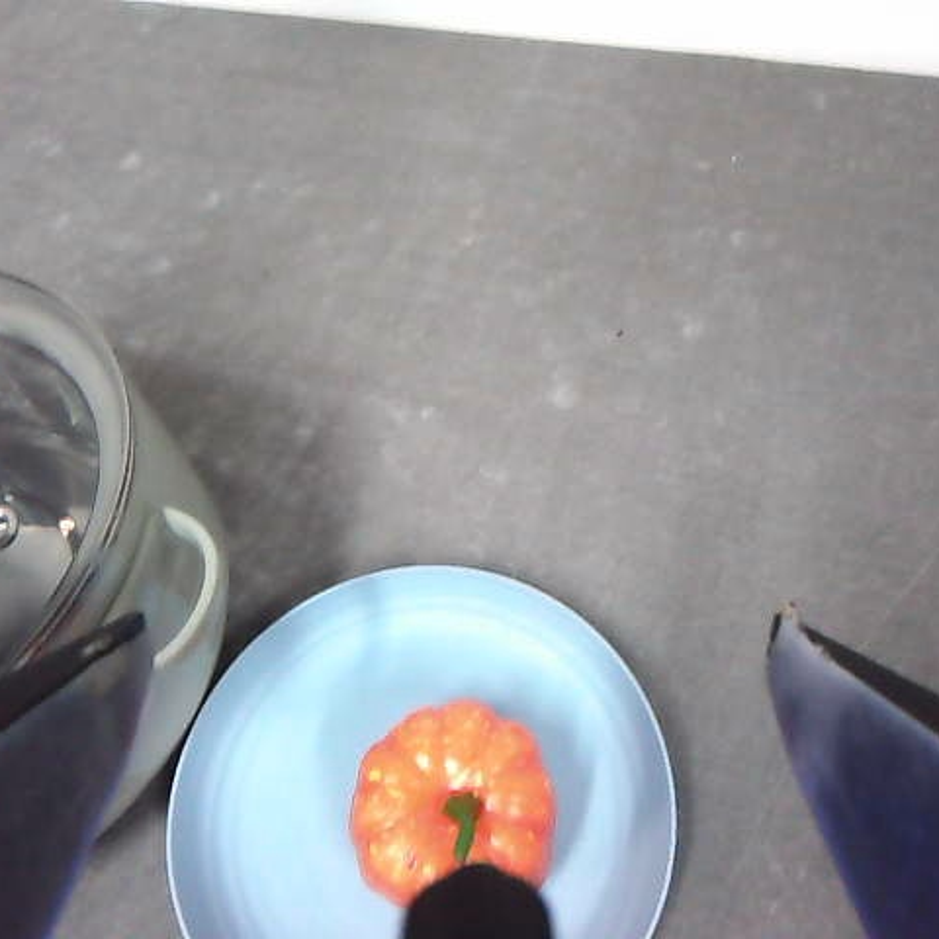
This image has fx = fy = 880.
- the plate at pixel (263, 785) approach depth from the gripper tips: 7.3 inches
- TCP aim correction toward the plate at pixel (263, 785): 3.3 inches left / 7.4 inches down
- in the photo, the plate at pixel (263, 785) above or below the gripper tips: below
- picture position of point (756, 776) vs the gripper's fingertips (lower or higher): lower
